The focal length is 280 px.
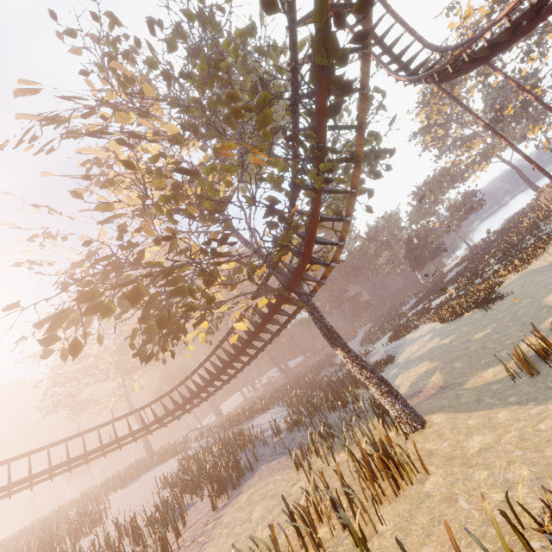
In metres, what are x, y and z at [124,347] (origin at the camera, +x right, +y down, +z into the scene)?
(-18.60, 8.74, 33.91)

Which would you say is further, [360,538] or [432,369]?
[432,369]

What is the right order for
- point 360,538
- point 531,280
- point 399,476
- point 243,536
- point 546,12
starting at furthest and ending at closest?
point 531,280 > point 546,12 > point 243,536 > point 399,476 > point 360,538

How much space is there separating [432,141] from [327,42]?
71920mm

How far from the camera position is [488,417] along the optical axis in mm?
8586

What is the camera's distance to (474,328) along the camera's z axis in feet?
54.8

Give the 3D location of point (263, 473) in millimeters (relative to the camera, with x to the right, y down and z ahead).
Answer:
(-574, 9088, 12672)

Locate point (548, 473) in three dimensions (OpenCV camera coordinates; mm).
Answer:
(5509, 3978, 5570)

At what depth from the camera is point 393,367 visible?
2069cm

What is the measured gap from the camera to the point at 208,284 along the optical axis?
27.2 feet

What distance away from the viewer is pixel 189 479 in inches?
586

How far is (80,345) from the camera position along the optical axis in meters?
6.68

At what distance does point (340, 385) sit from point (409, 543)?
69.4 feet

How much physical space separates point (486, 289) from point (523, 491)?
20.4m

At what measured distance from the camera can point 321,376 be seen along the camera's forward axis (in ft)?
131

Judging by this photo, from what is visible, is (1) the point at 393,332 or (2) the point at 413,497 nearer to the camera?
(2) the point at 413,497

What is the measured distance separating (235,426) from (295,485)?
78.3ft

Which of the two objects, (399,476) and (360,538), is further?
(399,476)

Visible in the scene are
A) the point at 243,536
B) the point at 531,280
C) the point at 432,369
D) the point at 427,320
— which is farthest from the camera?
the point at 427,320

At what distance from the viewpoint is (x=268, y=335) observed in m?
62.8

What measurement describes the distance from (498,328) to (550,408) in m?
8.33

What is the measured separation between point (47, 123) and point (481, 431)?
16.3 m

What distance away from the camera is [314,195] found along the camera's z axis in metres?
8.27
